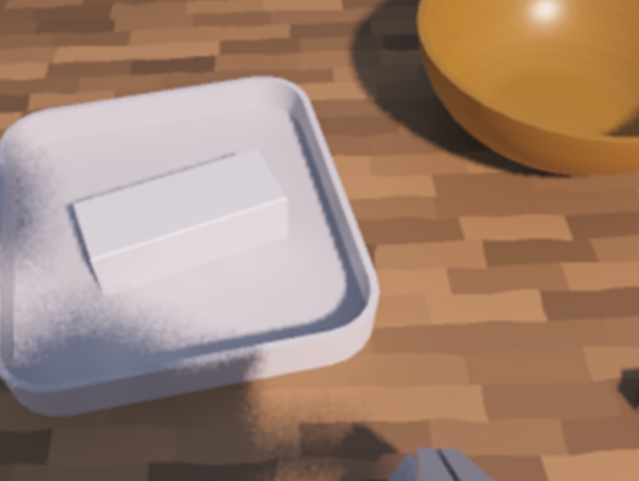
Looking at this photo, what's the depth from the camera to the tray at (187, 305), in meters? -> 0.248 meters
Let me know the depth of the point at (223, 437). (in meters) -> 0.218 meters
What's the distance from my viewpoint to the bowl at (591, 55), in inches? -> 13.6 inches
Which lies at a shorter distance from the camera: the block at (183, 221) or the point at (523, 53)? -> the block at (183, 221)
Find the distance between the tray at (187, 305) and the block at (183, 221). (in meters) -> 0.032 meters
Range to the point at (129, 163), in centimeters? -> 29.6 centimeters
